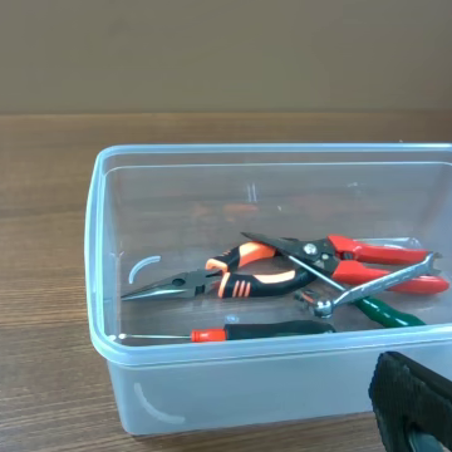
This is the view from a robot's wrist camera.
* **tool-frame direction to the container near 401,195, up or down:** Down.
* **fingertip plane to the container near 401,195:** 26.6cm.
